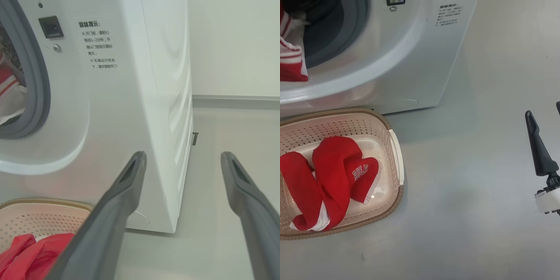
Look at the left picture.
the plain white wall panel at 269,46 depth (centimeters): 65.3
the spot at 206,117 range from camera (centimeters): 87.9
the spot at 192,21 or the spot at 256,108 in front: spot at 192,21
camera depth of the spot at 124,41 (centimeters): 20.8
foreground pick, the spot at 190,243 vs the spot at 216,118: spot at 190,243
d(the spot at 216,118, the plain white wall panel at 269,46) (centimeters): 34.4
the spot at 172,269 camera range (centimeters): 40.0
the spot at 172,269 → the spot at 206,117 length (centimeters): 67.2
